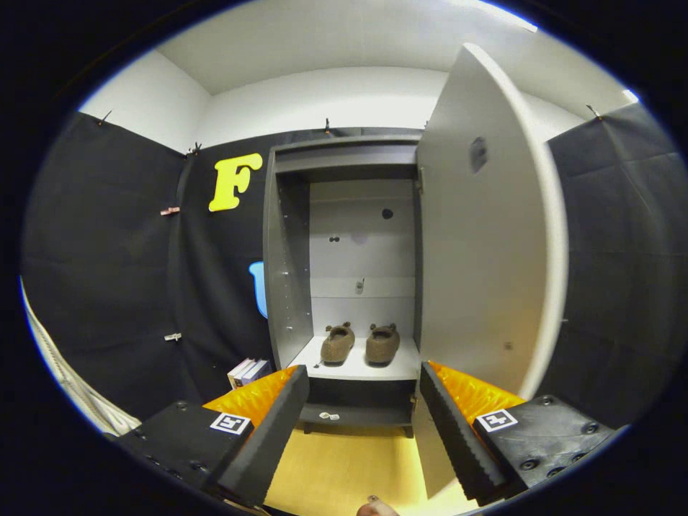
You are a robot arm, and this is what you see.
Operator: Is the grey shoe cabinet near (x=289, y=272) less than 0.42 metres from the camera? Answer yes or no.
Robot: no
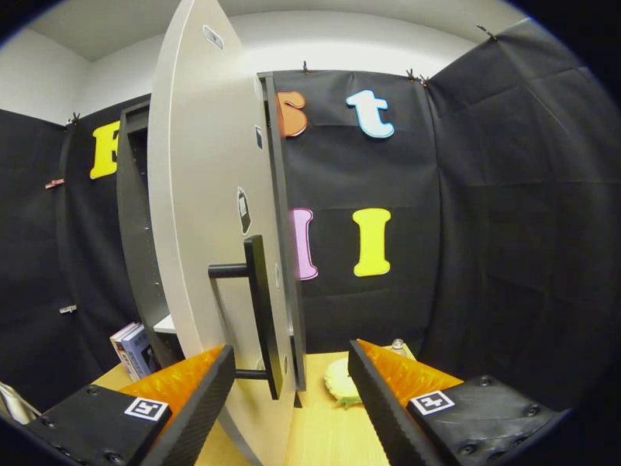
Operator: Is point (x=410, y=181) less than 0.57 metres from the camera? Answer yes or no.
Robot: no
